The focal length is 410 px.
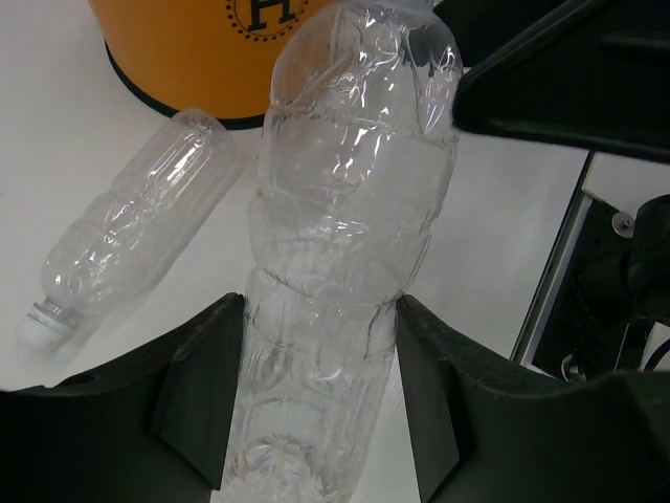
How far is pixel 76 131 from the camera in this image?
0.368 m

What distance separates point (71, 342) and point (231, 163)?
199mm

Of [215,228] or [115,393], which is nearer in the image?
[115,393]

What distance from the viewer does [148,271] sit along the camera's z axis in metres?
0.340

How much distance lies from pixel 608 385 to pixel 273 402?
0.128 meters

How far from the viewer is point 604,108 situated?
0.323 ft

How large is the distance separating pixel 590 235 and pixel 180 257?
1.313 feet

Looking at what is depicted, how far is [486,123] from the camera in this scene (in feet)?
0.333

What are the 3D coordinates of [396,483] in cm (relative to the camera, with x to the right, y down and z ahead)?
(4.6, 18.0, 32.4)

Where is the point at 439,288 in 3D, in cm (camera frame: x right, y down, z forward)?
(9.4, 2.9, 38.1)

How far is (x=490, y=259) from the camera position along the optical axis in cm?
39.9

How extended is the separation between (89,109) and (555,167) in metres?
0.477

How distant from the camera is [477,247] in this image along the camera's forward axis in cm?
40.1

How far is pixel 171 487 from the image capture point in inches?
3.22

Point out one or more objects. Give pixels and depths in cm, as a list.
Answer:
- orange bin (179, 43): 30.5 cm

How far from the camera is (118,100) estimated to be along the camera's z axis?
38.5cm

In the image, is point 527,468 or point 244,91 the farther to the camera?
point 244,91

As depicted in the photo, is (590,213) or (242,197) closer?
(242,197)
